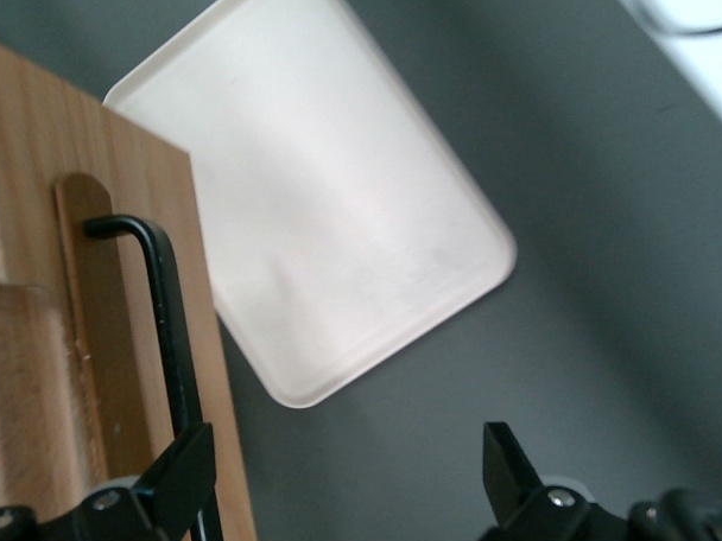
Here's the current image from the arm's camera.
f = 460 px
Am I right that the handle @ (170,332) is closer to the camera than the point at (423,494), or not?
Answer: yes
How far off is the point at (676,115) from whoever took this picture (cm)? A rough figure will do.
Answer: 41 cm or so.
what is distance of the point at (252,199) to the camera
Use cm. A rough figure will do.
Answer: It's roughly 48 cm from the lens.
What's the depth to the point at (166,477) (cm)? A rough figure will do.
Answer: It's about 11 cm away.
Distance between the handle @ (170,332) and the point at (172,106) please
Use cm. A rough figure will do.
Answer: About 38 cm.
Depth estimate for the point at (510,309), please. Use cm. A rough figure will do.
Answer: It's 43 cm away.
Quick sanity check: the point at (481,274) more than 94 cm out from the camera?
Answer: no
